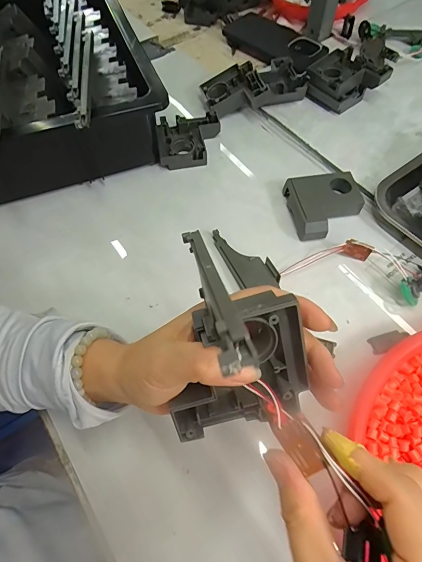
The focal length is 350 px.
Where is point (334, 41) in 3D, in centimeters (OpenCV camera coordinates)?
(20.5, -39.6, 57.8)

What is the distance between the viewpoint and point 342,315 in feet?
1.104

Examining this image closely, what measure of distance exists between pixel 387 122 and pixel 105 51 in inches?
14.62

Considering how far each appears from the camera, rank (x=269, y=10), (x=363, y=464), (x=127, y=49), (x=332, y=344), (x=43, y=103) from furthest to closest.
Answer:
1. (x=269, y=10)
2. (x=127, y=49)
3. (x=43, y=103)
4. (x=332, y=344)
5. (x=363, y=464)

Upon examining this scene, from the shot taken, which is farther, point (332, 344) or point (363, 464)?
point (332, 344)

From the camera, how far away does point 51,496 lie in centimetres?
35.8

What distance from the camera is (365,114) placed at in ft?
1.569

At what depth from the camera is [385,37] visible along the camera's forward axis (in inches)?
21.95

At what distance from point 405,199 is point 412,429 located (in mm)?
260

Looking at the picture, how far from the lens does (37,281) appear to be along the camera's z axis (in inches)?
14.41

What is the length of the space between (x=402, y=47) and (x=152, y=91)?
17.16 inches

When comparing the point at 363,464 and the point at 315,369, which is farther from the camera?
the point at 315,369

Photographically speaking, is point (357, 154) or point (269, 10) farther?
point (269, 10)

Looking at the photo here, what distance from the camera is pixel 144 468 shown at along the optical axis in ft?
0.906

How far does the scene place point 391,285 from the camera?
1.157 feet

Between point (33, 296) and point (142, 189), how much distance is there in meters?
0.172

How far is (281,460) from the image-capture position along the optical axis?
0.161 m

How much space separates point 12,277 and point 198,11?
0.573 metres

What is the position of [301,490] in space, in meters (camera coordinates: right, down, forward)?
(0.040, 0.092, 0.154)

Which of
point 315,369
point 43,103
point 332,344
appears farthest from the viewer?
point 43,103

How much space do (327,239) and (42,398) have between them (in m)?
0.308

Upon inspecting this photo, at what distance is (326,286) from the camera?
353 mm

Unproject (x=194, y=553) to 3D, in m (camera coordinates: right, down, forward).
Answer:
(-0.012, 0.192, 0.247)
